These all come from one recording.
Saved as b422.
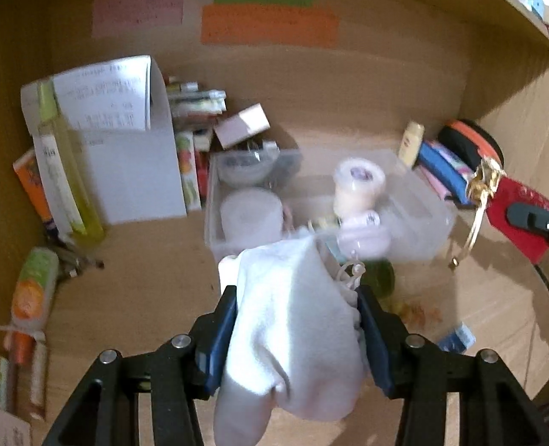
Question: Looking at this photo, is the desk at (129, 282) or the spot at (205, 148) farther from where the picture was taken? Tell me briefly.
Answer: Farther: the spot at (205, 148)

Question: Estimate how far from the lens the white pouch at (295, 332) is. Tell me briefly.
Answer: Maybe 8.2 centimeters.

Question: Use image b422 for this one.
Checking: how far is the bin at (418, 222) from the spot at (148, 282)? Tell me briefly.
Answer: ~28.8 centimeters

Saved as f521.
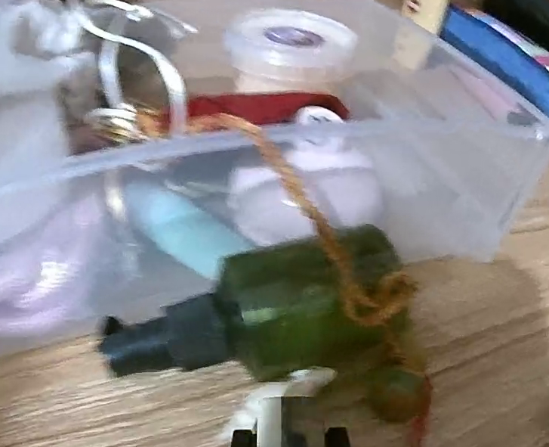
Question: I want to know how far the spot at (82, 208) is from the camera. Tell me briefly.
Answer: 11.8 centimeters or so.

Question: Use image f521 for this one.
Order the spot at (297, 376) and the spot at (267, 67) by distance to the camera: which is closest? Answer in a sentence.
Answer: The spot at (297, 376) is closest.

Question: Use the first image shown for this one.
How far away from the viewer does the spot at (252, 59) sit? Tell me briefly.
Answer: Depth: 33.5 centimeters.

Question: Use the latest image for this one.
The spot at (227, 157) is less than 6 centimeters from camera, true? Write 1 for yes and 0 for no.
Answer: 0

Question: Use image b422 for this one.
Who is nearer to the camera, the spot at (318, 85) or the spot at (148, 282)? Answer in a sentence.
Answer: The spot at (148, 282) is in front.

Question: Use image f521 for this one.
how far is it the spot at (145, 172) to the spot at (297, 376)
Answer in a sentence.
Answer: It comes to 7.5 centimeters.

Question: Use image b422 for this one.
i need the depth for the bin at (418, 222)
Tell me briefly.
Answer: About 22.9 centimeters from the camera.

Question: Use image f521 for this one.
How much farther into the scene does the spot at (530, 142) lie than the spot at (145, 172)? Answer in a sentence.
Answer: Depth difference is 4.2 centimeters.

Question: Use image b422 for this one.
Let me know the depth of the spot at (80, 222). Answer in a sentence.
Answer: Its depth is about 26.1 centimeters.

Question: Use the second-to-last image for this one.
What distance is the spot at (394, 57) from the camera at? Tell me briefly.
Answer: Approximately 35.4 centimeters.

